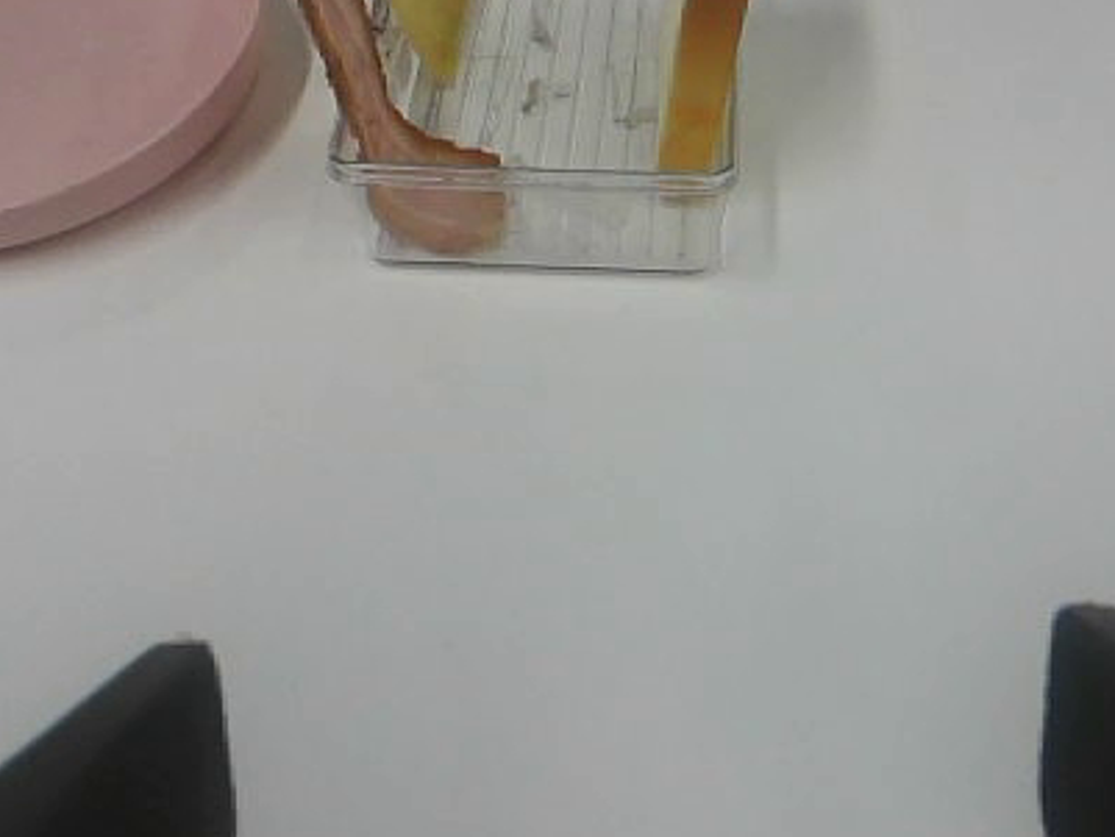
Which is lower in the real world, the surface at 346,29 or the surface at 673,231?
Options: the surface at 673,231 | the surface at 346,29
the surface at 673,231
